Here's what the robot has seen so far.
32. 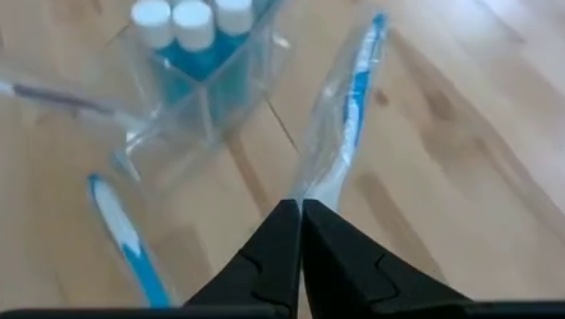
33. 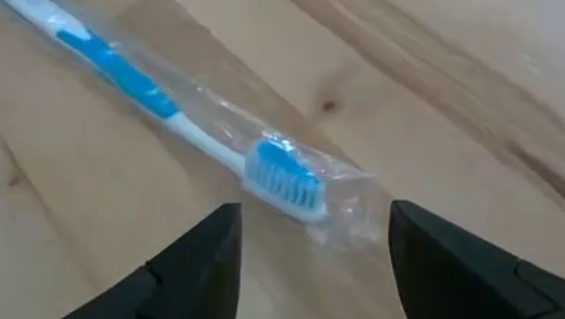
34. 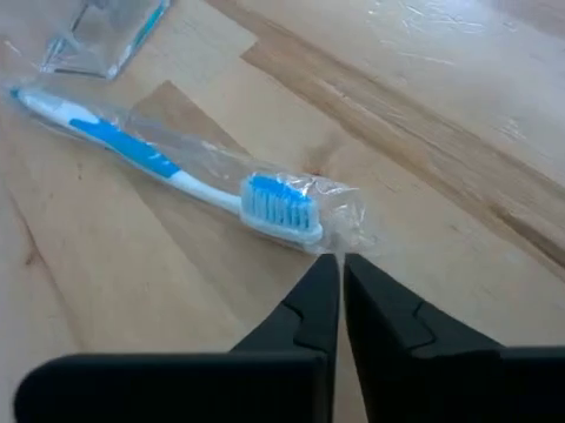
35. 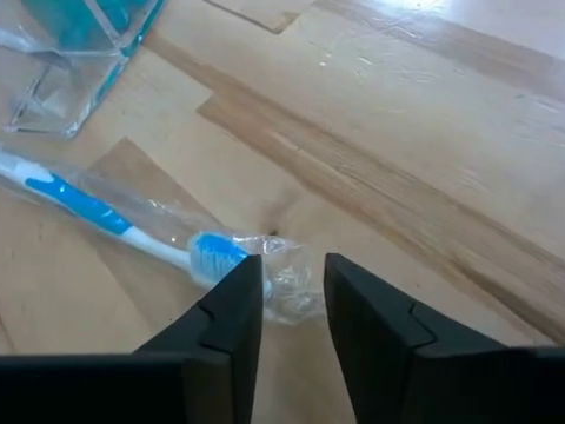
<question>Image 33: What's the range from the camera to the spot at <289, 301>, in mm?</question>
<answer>151 millimeters</answer>
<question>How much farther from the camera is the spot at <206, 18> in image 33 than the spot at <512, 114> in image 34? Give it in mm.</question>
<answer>63 millimeters</answer>
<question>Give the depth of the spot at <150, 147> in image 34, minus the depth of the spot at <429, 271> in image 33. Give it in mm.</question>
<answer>83 millimeters</answer>
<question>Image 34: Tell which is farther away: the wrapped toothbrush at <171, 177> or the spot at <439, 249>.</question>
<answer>the wrapped toothbrush at <171, 177></answer>
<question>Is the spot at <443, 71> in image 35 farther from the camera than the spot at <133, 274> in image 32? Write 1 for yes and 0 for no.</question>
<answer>0</answer>
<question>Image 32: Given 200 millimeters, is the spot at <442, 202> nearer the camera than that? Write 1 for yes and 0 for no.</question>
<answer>0</answer>
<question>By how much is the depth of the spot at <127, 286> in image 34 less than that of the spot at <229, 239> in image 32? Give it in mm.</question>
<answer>128 millimeters</answer>
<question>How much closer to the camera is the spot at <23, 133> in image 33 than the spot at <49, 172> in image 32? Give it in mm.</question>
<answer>102 millimeters</answer>
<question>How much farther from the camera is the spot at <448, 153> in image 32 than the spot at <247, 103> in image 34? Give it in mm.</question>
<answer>148 millimeters</answer>
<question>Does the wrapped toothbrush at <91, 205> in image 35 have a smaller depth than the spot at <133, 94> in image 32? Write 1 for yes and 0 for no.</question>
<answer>1</answer>
